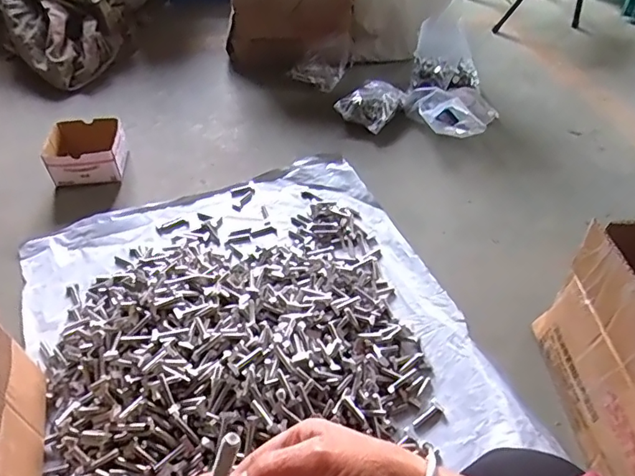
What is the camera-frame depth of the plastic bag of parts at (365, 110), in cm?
128.5
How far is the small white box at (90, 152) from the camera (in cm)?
112.4
